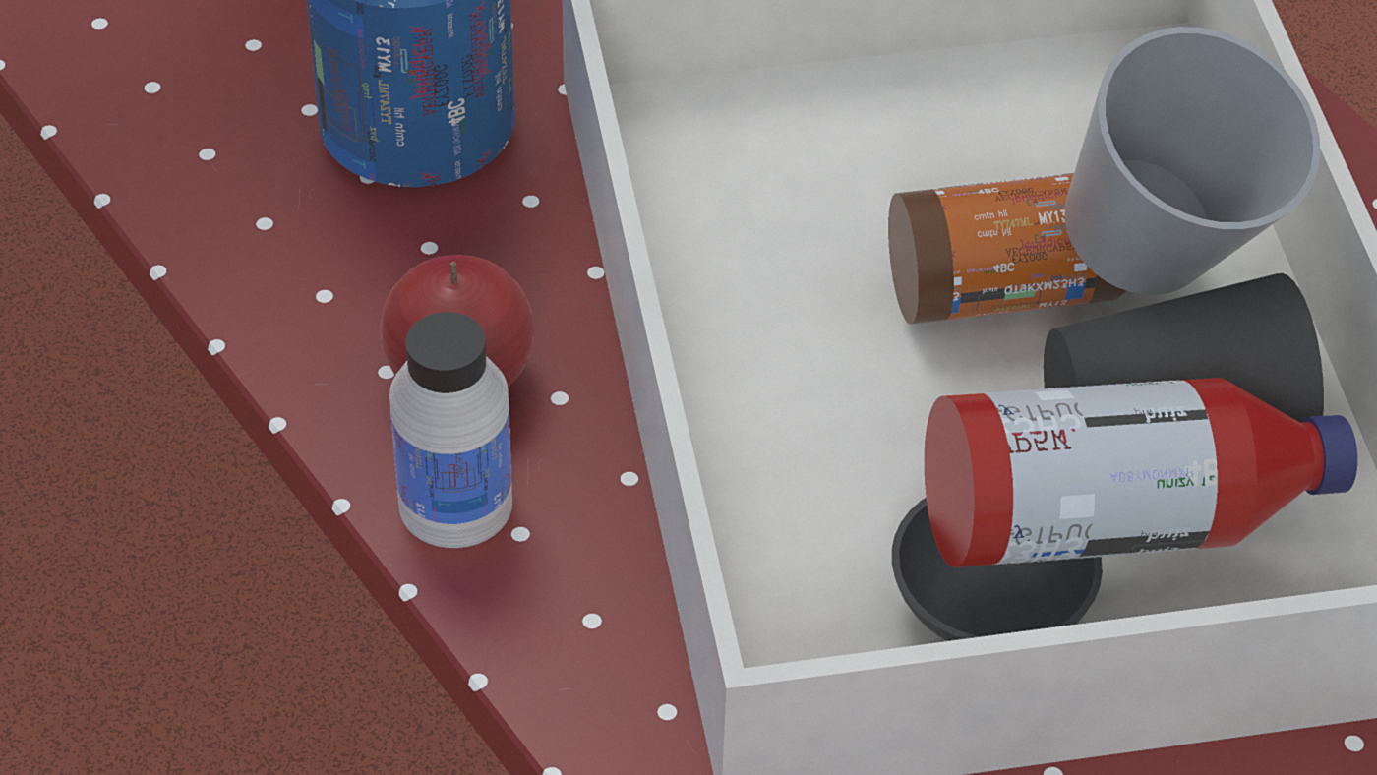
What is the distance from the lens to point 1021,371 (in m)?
1.27

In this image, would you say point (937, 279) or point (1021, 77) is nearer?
point (937, 279)

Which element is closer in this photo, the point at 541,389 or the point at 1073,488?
the point at 1073,488

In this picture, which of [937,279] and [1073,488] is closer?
[1073,488]

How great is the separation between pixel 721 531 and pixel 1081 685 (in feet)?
0.57

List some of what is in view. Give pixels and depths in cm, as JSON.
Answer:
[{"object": "cup", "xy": [1189, 153], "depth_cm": 125.5}]

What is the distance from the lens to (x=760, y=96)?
1377 millimetres

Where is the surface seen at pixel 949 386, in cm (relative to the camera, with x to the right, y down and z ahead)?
(10.9, -0.1, 126.2)

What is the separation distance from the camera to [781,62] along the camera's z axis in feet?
4.56

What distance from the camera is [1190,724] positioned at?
1138 mm

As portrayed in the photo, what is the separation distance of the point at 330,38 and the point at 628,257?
0.574 feet

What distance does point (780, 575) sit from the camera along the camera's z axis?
1.19 meters

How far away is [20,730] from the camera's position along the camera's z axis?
1.95 metres

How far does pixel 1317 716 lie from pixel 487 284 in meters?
0.37

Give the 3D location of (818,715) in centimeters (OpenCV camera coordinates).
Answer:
(4.7, 11.8, 109.1)

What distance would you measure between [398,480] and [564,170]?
0.692 feet

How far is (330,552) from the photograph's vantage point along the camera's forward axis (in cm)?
205.4

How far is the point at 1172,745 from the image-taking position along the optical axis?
1147mm
